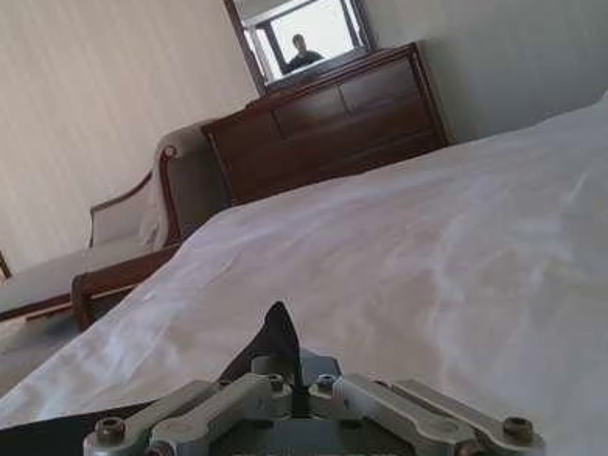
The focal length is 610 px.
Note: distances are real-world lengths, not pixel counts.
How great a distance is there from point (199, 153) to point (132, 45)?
0.94 m

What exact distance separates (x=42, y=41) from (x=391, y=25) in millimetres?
2191

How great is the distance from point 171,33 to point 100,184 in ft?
3.67

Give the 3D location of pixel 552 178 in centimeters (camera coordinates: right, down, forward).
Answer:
(33.4, -6.7, 84.4)

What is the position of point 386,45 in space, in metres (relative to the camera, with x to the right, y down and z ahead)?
(0.438, -0.982, 3.312)

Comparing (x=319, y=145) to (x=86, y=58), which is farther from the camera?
(x=86, y=58)

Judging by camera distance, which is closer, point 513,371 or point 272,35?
point 513,371

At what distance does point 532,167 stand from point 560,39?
2496mm

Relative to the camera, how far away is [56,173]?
403.7 centimetres

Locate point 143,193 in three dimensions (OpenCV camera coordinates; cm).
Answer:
(-101.7, -21.7, 379.6)

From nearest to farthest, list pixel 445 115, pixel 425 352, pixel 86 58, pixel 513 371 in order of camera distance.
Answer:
1. pixel 513 371
2. pixel 425 352
3. pixel 445 115
4. pixel 86 58

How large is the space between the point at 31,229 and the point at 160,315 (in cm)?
372.6

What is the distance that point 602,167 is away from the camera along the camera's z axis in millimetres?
807

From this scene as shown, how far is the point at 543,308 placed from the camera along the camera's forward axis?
548mm

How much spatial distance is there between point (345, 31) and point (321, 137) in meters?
0.67

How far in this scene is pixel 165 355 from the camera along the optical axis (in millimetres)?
757

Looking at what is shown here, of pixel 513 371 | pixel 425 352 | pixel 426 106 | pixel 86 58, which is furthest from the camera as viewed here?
pixel 86 58

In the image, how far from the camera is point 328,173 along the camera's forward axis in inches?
122.00

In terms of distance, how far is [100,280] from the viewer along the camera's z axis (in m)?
1.85

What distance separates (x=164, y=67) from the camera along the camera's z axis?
3.64 meters

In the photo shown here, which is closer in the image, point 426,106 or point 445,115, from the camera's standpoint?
point 426,106

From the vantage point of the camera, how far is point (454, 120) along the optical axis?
3.34m

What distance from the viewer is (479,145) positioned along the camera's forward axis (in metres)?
1.37
